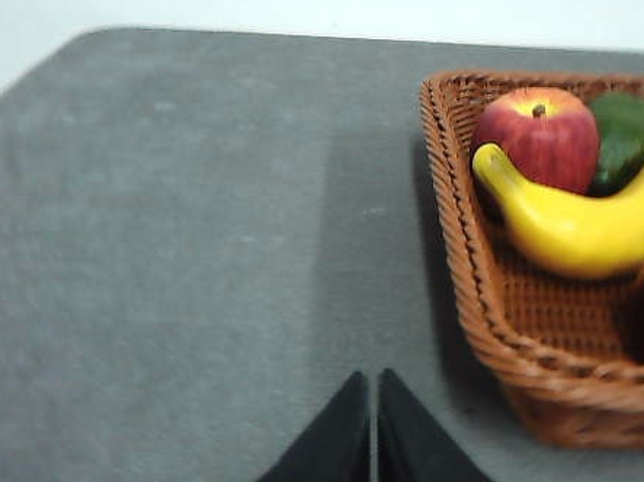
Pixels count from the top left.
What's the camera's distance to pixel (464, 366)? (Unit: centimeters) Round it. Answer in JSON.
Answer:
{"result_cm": 29}
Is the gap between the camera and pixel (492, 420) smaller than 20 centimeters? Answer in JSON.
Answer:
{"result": false}
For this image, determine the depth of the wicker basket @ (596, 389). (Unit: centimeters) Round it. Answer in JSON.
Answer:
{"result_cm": 20}
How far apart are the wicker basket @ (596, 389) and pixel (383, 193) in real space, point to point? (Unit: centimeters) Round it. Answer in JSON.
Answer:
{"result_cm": 24}
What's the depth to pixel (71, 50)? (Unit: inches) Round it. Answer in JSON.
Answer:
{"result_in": 25}
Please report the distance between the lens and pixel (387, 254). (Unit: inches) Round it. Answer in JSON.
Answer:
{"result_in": 14}
